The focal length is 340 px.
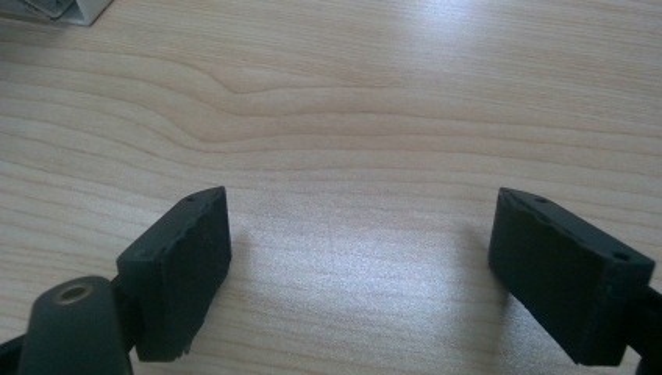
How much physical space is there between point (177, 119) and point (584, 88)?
0.17 metres

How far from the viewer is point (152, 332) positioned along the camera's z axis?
6.3 centimetres

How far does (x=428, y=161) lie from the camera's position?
12.3cm

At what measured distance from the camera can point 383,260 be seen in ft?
0.35

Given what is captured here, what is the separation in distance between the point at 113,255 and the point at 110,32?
11.1 centimetres

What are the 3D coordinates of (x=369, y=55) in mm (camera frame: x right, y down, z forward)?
(17, -57, 148)

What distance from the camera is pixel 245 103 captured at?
135 millimetres

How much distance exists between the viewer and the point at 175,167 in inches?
4.78

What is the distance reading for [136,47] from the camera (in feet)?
0.49

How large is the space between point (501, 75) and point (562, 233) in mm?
99

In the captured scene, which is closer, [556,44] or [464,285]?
[464,285]

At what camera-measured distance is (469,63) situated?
146 mm

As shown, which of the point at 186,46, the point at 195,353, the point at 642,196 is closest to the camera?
the point at 195,353

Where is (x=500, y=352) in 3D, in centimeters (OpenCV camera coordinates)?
(4.8, 4.7, 9.5)

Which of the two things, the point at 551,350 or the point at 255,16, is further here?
the point at 255,16

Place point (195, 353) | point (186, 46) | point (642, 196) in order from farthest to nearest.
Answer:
1. point (186, 46)
2. point (642, 196)
3. point (195, 353)

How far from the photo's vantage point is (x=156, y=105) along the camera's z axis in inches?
5.30

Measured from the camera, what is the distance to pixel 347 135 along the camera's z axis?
12.8 centimetres

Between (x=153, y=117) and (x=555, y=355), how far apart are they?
6.16 inches

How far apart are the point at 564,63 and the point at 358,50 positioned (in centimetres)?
9.0

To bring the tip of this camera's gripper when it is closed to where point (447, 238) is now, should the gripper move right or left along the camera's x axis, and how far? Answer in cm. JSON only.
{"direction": "right", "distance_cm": 2.9}

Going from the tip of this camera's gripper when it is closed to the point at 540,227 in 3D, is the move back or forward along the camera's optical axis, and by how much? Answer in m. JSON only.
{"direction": "back", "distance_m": 0.040}

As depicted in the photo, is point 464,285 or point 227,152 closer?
point 464,285

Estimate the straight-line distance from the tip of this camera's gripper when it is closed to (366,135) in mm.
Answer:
31

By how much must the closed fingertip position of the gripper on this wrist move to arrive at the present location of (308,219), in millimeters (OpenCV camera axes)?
(-16, 4, 0)

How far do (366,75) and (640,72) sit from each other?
118 mm

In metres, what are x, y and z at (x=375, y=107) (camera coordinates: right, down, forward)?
(0.018, -0.032, 0.135)
